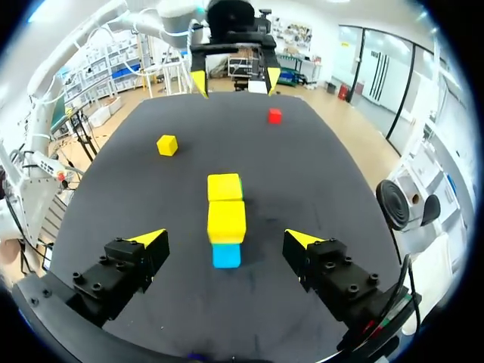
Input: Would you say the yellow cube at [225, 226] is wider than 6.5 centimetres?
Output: no
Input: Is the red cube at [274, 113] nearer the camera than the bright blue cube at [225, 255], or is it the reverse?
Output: the bright blue cube
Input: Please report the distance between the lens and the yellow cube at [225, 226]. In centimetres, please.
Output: about 12.4 centimetres
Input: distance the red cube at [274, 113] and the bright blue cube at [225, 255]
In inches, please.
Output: about 14.3 inches
